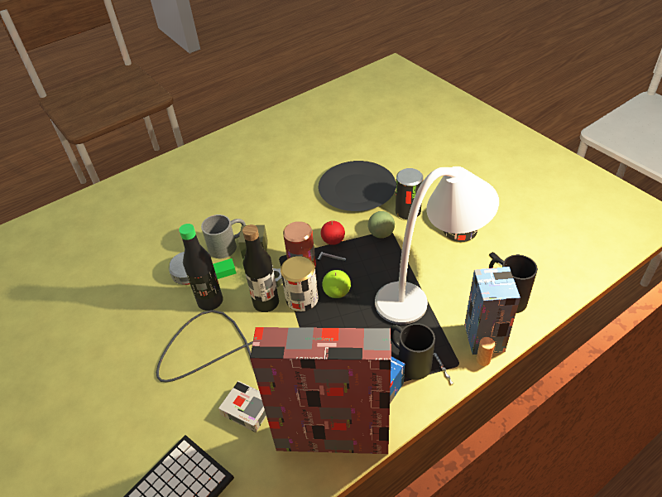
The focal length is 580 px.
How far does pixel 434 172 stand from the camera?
1.064 m

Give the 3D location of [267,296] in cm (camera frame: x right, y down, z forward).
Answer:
(-13.8, 10.4, 127.9)

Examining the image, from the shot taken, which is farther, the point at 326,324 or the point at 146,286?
the point at 146,286

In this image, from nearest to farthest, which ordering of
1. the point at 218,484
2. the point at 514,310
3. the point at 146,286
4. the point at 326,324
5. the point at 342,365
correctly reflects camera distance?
the point at 342,365
the point at 218,484
the point at 514,310
the point at 326,324
the point at 146,286

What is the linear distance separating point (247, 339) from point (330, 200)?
46.3 cm

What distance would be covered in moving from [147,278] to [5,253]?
16.06 inches

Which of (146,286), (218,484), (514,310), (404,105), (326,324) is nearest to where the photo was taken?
(218,484)

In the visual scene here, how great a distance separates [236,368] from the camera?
3.999ft

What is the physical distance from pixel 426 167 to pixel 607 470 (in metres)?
0.904

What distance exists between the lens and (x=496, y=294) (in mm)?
1086

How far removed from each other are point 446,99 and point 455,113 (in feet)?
0.259

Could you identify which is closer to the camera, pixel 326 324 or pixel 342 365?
pixel 342 365

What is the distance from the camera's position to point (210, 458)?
1.072 metres

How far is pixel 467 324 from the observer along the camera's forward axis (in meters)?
1.233

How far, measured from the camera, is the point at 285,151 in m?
1.728

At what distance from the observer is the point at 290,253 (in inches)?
52.41

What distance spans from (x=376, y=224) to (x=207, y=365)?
514 mm

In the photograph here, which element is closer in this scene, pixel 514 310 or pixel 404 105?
pixel 514 310

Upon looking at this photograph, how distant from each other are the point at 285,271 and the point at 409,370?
1.083ft

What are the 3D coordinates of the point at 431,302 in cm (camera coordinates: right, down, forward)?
(22.5, 12.1, 130.7)

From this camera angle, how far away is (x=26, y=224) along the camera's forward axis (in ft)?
5.147

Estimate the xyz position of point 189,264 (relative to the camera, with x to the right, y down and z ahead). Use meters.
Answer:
(-0.296, 0.034, 1.225)

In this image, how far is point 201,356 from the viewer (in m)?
1.244
